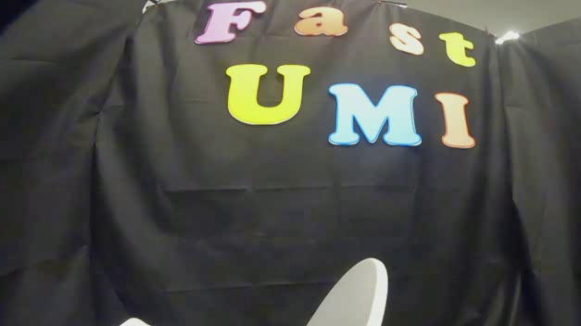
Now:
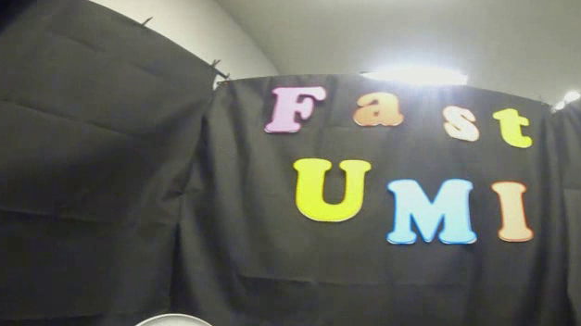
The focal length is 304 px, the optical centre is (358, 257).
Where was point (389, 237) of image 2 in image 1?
[331, 138]
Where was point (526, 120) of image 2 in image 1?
[471, 44]
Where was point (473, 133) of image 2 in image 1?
[418, 48]
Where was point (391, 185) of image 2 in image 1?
[332, 88]
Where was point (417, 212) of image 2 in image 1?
[360, 114]
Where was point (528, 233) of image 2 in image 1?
[471, 141]
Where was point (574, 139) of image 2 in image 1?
[518, 65]
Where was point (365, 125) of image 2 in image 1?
[306, 34]
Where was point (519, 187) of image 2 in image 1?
[462, 99]
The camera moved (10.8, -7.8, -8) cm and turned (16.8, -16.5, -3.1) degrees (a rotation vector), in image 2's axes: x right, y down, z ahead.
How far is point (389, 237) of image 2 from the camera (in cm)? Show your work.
Match in image 1: (331, 138)
Lens distortion: too large to triangulate
Depth by eye: about 121.4 cm
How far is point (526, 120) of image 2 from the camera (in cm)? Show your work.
Match in image 1: (471, 44)
Lens distortion: too large to triangulate
Depth by eye: about 133.1 cm
